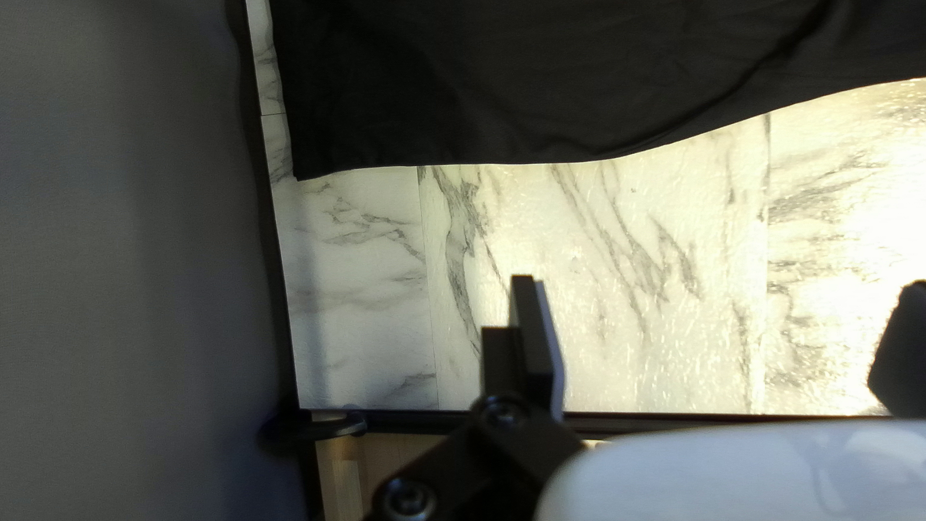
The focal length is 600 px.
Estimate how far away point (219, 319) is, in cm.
57.0
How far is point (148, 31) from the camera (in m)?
0.49
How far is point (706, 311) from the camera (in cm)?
53.7
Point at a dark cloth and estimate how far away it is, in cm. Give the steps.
Location: (436, 75)
Edge pixels: (282, 83), (873, 83)
Size in the image = 873 - 282 = 591 px
Actual size ≈ 50.7 cm
Distance = focal length * actual size / size in the image = 600 * 50.7 / 591 = 51.5 cm
